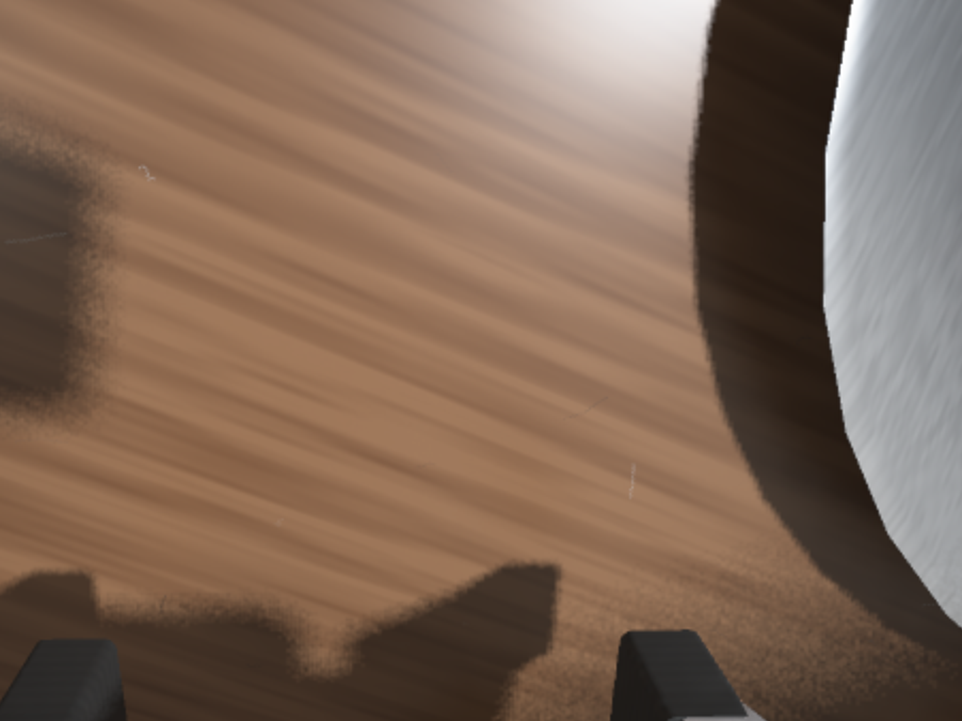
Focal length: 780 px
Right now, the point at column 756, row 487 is 0.073 meters from the gripper tips.
